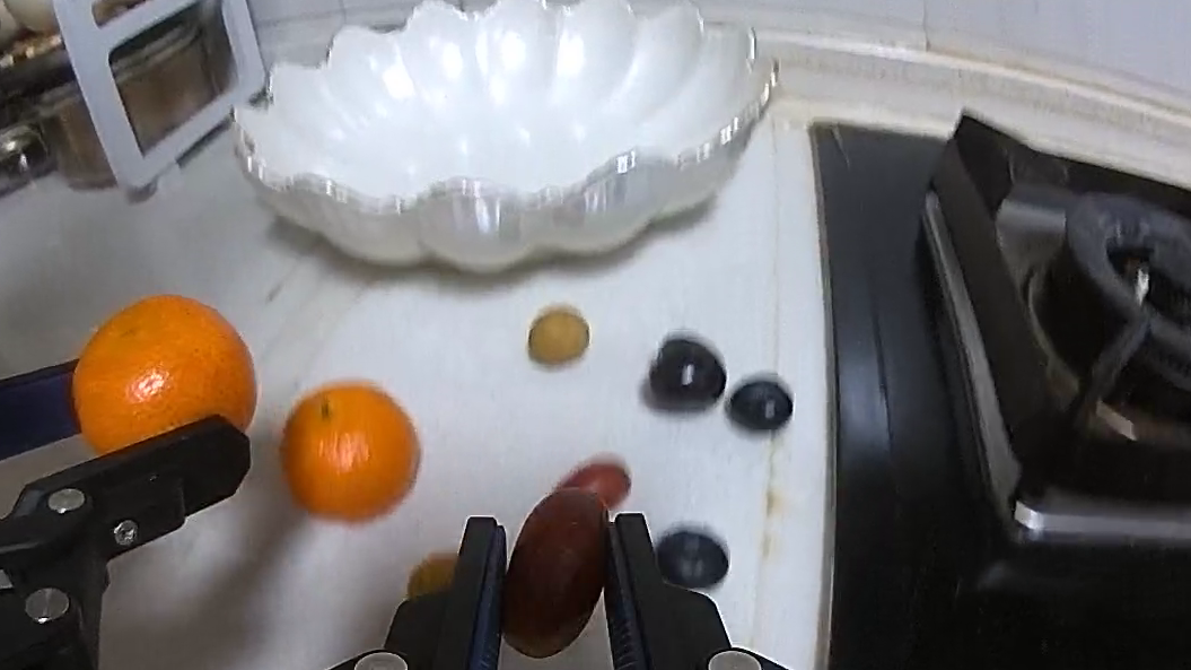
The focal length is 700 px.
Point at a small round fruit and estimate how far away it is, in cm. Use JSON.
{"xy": [351, 440], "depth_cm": 20.7}
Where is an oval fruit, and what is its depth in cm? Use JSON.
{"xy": [552, 577], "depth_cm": 10.8}
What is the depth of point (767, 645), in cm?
17.9
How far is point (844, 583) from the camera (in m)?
0.18
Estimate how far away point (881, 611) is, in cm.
17.6
